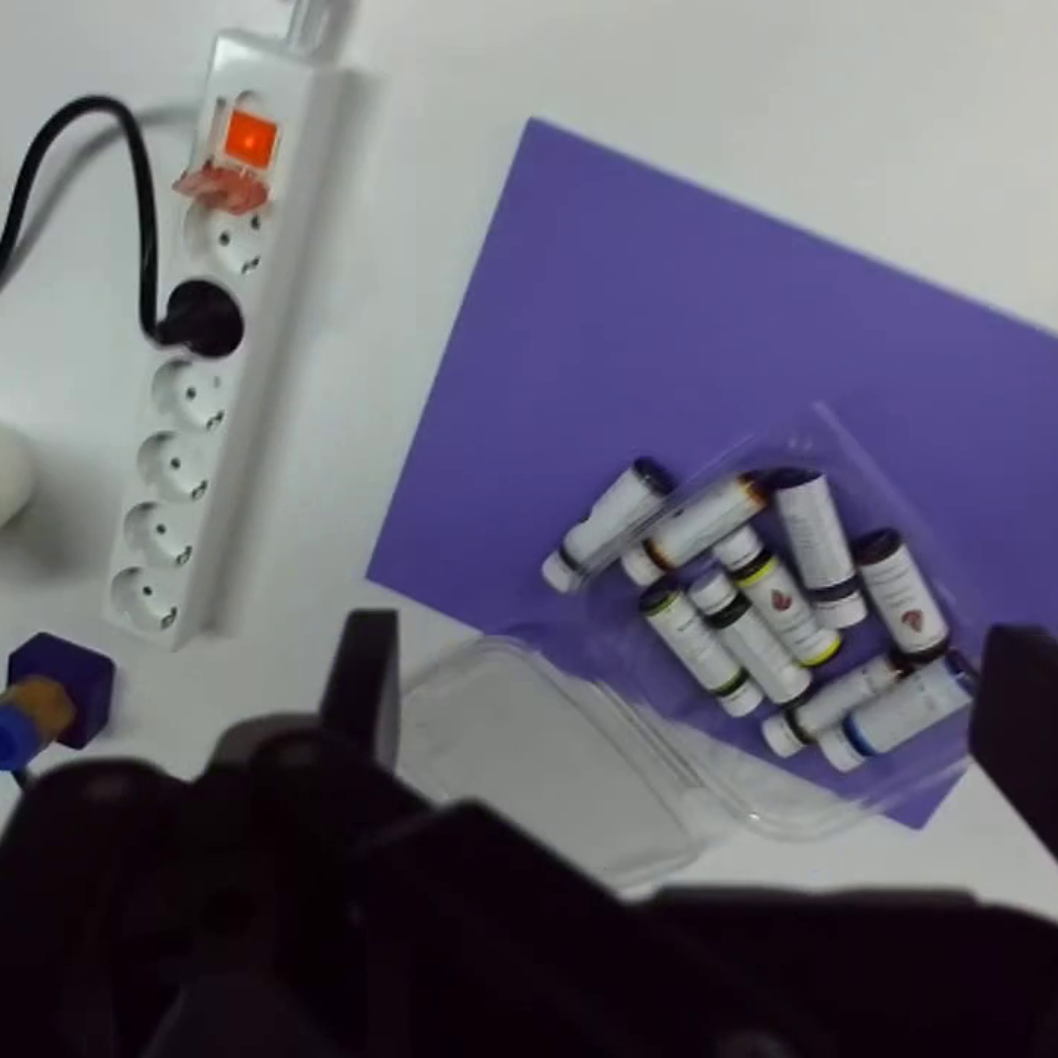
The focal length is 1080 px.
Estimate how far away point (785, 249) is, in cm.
47.6
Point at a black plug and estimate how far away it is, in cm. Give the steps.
Location: (202, 325)
Endpoints: (192, 352), (214, 283)
Size in the image = sqrt((214 - 192)^2 + (352 - 283)^2) = 72 px
Physical size ≈ 3.4 cm
Distance from the camera = focal length * physical size / size in the image = 1080 * 3.4 / 72 = 51.0 cm
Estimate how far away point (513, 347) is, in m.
0.523
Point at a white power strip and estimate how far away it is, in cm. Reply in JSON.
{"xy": [274, 90], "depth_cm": 46.8}
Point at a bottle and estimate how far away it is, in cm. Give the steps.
Location: (751, 560)
Endpoints: (729, 535), (827, 660)
Size in the image = sqrt((827 - 729)^2 + (660 - 535)^2) = 159 px
Physical size ≈ 7.8 cm
Distance from the camera = focal length * physical size / size in the image = 1080 * 7.8 / 159 = 53.0 cm
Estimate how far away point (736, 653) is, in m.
0.537
